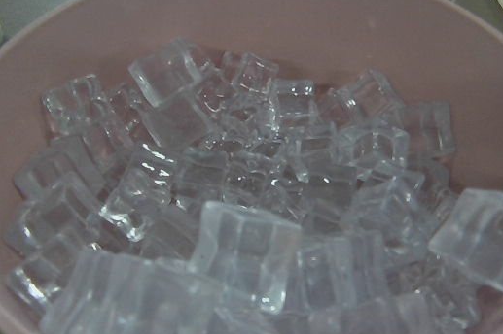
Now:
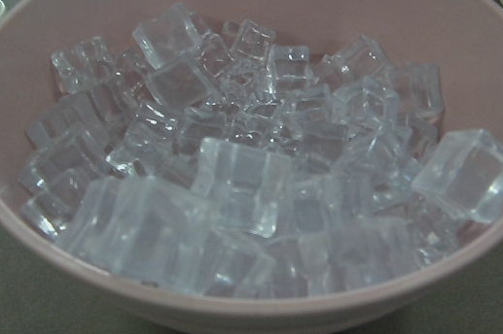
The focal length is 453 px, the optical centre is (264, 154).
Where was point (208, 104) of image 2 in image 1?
[208, 142]
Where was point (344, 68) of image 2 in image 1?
[351, 102]
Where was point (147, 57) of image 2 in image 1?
[143, 93]
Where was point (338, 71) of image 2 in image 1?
[343, 105]
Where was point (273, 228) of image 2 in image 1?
[276, 305]
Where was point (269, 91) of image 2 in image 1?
[273, 128]
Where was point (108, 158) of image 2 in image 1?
[102, 211]
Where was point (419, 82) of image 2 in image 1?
[429, 120]
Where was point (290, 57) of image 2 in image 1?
[294, 92]
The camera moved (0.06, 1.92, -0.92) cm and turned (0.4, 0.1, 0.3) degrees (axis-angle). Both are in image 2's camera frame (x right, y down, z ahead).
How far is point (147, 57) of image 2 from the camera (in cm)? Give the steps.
Match in image 1: (143, 93)
Lens distortion: small
With the camera's turn undone = (143, 93) rotated by (-0.4, -0.1, -0.3) degrees = (142, 97)
Shift in y = 97 − 57 = 40 px
Pixels from centre = 97 − 154 = -57 px
Depth = (focal length × move down − pixels from centre × move ahead) ÷ shift = (453 × 1.92 − (-57) × (-0.92)) ÷ 40 = (869.76 − 52.44) ÷ 40 = 817.32 ÷ 40 = 20.4 cm
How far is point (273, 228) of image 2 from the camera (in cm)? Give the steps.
Match in image 1: (276, 305)
Lens distortion: small
With the camera's turn undone = (276, 305) rotated by (-0.4, -0.1, -0.3) degrees = (276, 308)
Shift in y = 308 − 228 = 80 px
Pixels from centre = 308 − 154 = 154 px
Depth = (focal length × move down − pixels from centre × move ahead) ÷ shift = (453 × 1.92 − 154 × (-0.92)) ÷ 80 = (869.76 − (-141.68)) ÷ 80 = 1011.44 ÷ 80 = 12.6 cm
